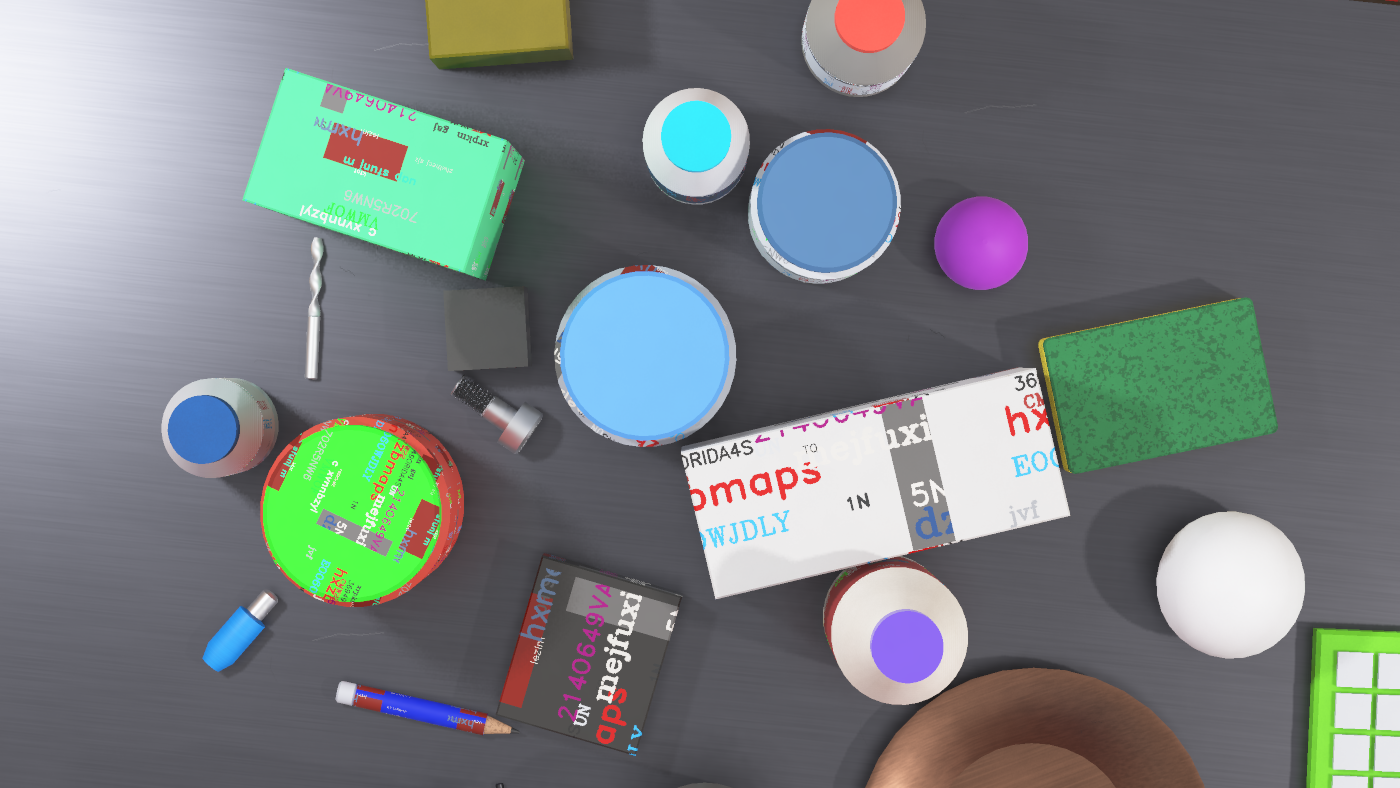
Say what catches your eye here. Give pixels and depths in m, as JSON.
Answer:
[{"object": "box", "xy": [874, 481], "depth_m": 1.568}, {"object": "jar", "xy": [645, 355], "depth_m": 1.565}]

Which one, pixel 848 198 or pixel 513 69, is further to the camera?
pixel 513 69

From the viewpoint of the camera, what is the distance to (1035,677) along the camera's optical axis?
164.9 centimetres

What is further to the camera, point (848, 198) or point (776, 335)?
point (776, 335)

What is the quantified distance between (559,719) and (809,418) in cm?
17.9

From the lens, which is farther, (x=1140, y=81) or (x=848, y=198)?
(x=1140, y=81)

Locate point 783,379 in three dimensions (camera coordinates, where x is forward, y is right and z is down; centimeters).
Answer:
(166.5, 3.9, -0.7)

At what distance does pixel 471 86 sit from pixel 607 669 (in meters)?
0.276

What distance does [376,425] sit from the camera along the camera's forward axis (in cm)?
156.3

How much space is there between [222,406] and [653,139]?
0.221 m

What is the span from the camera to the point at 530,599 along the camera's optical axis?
1640 mm

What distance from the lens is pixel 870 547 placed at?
156.9 centimetres

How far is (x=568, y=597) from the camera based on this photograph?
1640mm

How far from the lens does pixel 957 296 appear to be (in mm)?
1665

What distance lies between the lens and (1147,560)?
166.6 centimetres

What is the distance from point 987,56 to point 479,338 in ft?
0.885

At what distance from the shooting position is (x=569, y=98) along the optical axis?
5.459 feet

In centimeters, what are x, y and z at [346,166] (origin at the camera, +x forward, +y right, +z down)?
(151.1, -14.9, -9.6)
